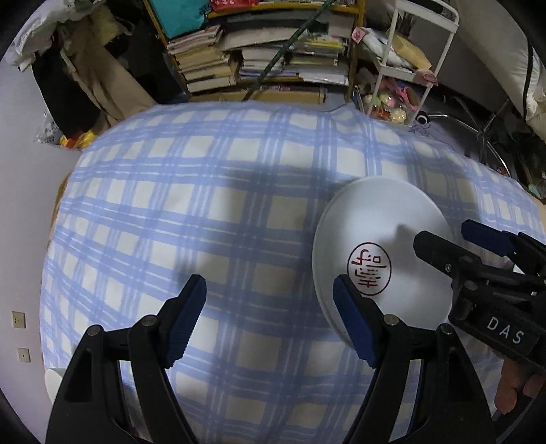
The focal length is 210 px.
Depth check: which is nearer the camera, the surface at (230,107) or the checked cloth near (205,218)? The checked cloth near (205,218)
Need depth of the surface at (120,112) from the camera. 64 centimetres
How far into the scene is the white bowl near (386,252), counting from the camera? 15 centimetres
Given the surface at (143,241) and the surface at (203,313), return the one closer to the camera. The surface at (203,313)
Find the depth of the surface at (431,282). 13 centimetres
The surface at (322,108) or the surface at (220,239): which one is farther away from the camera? The surface at (322,108)
